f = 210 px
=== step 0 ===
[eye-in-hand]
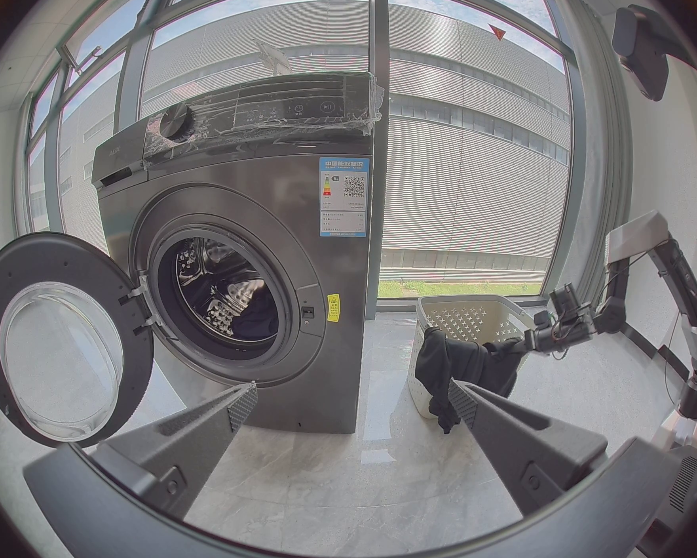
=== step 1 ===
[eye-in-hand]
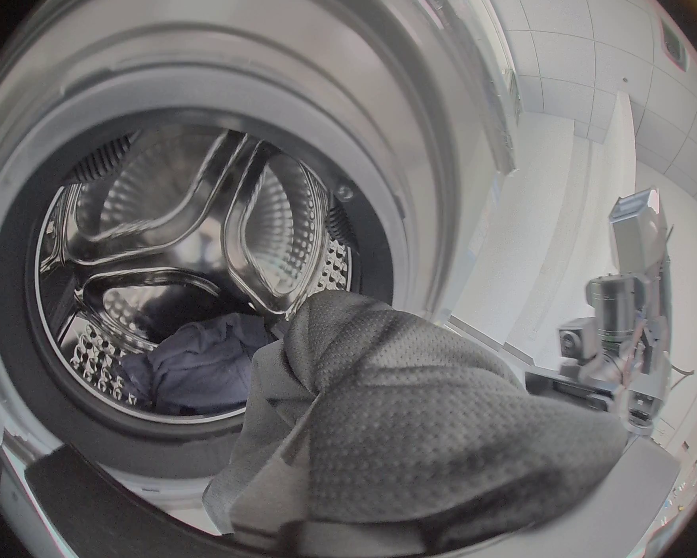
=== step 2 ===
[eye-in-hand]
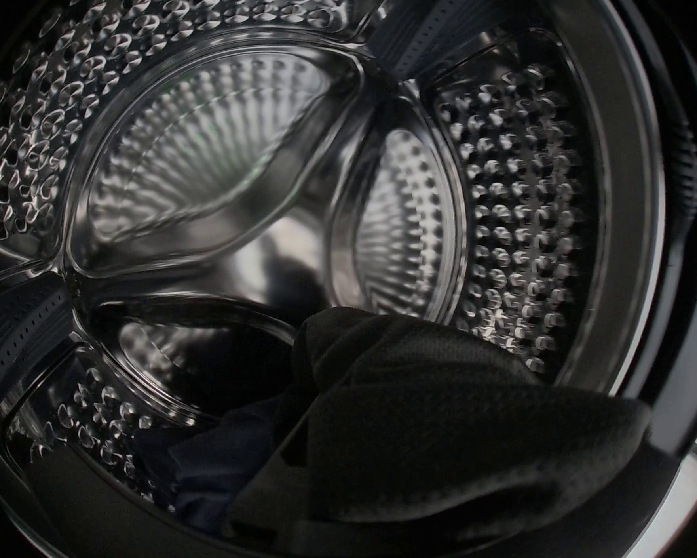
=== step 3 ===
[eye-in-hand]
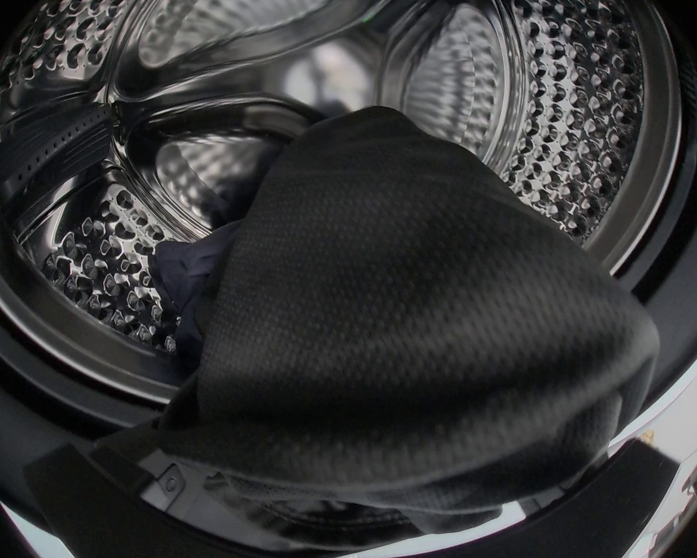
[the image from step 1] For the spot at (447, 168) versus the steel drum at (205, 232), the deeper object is the steel drum at (205, 232).
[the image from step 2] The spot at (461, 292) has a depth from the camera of 27.5 cm.
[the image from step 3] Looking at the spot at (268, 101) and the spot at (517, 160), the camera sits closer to the spot at (268, 101).
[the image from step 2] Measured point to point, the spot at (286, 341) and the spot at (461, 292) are 24.3 cm apart.
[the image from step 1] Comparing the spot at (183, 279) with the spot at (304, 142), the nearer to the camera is the spot at (304, 142).
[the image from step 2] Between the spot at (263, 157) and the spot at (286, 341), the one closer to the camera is the spot at (263, 157).
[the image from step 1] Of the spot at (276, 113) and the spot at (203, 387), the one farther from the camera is the spot at (203, 387).
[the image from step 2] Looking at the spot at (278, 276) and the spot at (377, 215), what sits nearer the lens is the spot at (278, 276).
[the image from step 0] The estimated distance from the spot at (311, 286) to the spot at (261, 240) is 10.9 cm.
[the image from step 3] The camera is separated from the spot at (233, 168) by 18.7 cm.
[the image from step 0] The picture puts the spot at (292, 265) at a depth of 31.8 cm.
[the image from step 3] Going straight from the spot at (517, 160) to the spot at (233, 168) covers 35.8 cm.
